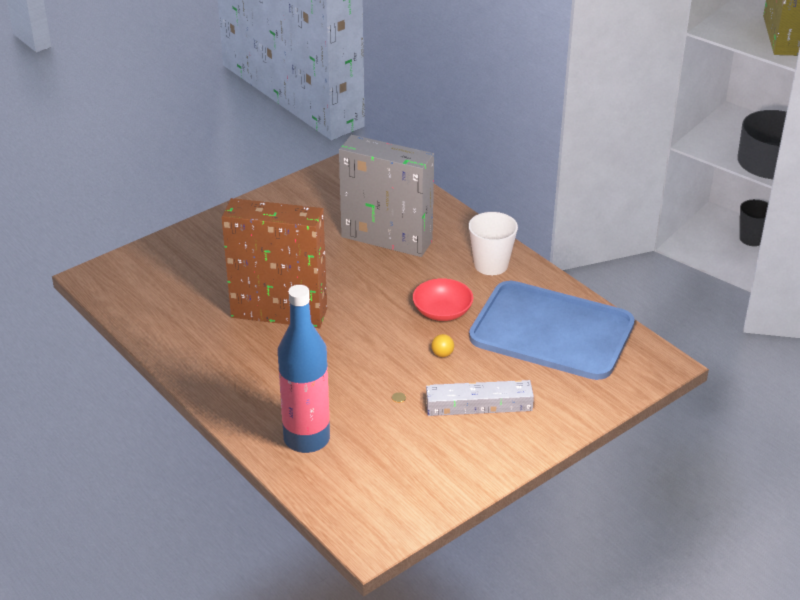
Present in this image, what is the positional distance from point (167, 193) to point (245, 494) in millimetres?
1189

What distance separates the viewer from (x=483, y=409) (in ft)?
7.641

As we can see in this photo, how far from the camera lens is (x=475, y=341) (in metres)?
2.461

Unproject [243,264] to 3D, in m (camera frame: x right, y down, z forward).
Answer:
(-0.271, -0.062, 2.446)

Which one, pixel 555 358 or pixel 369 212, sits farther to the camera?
pixel 369 212

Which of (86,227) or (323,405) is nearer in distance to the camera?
(323,405)

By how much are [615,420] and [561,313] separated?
28.2 cm

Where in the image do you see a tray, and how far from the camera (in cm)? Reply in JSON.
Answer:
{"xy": [552, 329], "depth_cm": 250.0}

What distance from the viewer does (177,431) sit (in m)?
3.196

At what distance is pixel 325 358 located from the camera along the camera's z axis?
2.173 meters

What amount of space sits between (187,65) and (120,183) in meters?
0.680

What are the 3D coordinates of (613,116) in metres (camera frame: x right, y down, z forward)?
(0.516, -0.443, 3.408)

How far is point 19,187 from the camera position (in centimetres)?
396.1

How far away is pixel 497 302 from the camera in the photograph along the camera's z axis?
2.559 m

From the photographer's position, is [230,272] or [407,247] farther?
[407,247]

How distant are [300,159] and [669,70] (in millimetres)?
1172

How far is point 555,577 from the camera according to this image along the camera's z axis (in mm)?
2866

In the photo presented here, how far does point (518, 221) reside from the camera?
12.584ft

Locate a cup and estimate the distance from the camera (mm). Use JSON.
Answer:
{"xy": [492, 241], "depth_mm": 2562}
